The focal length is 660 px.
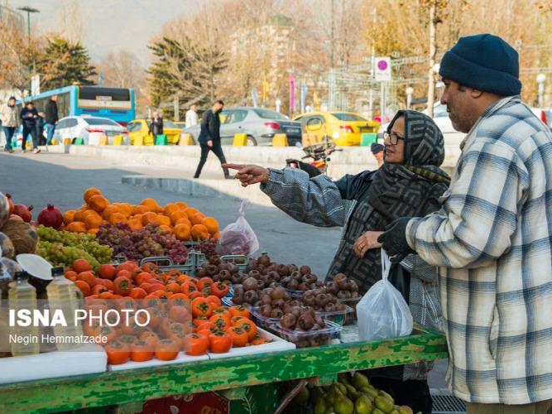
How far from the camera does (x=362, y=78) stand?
40240 millimetres

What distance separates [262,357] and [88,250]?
173 centimetres

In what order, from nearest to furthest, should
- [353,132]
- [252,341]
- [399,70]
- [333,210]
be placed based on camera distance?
[252,341], [333,210], [353,132], [399,70]

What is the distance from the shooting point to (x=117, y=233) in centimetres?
416

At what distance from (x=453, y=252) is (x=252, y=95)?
4368cm

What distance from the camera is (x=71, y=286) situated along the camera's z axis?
2.19m

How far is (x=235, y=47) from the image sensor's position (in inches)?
1839

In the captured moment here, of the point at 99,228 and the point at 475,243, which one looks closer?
the point at 475,243

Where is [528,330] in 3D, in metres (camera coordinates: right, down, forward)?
(0.85, 0.42, 2.22)

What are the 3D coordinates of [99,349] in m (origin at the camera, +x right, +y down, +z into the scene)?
(-0.56, 0.45, 2.11)

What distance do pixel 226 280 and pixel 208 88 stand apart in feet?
149

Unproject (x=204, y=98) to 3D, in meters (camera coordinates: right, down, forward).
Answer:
(-5.51, -8.43, 51.12)

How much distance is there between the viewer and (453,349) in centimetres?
236

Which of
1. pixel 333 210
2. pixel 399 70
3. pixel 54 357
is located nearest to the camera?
pixel 54 357

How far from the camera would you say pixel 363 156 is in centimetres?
1836

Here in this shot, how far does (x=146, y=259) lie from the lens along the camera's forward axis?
12.3 feet

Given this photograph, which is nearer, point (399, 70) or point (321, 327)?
point (321, 327)

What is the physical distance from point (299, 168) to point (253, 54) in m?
41.2

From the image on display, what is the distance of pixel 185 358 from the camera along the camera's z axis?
2.20 m

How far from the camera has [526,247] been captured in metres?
2.21

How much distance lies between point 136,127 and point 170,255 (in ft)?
97.1

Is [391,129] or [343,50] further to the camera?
[343,50]

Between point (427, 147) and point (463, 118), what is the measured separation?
648mm
